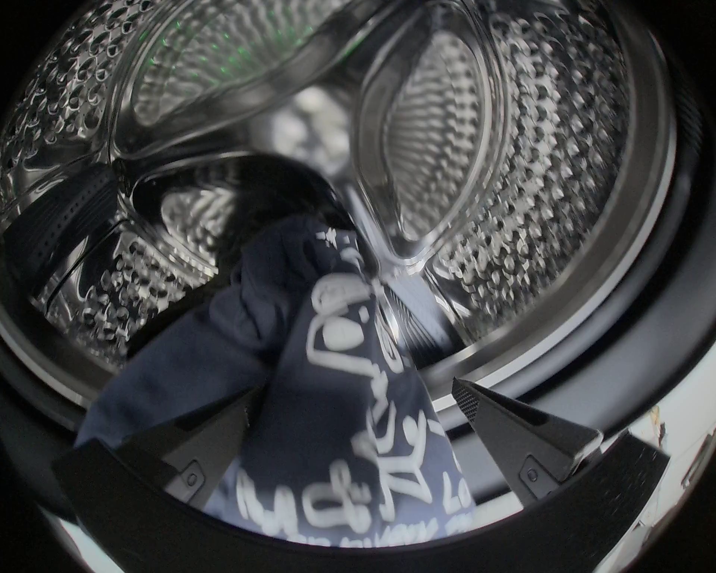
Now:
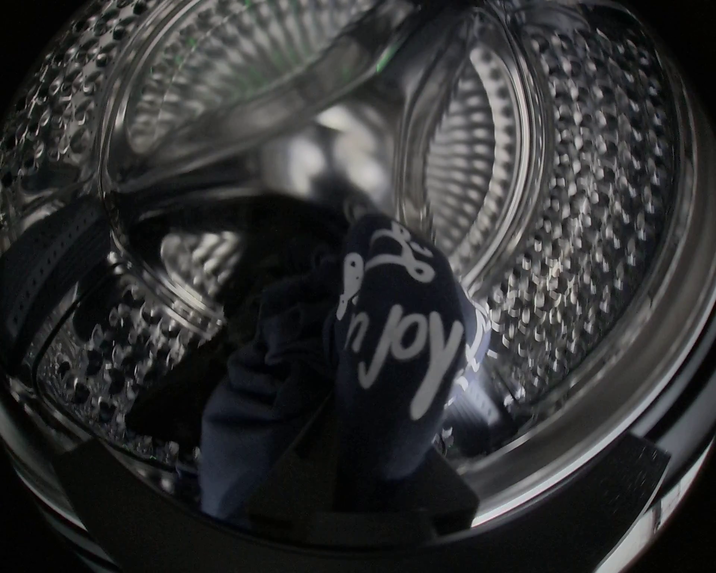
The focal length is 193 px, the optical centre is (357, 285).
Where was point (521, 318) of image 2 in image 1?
[478, 266]
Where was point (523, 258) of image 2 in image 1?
[484, 216]
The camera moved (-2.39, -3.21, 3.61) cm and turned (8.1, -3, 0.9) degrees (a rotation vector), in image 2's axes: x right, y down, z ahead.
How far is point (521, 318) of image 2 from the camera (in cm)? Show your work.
Same point in image 1: (478, 266)
Lens distortion: too large to triangulate
Estimated depth ~ 19.8 cm
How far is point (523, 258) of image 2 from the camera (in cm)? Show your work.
Same point in image 1: (484, 216)
Lens distortion: too large to triangulate
Estimated depth ~ 20.3 cm
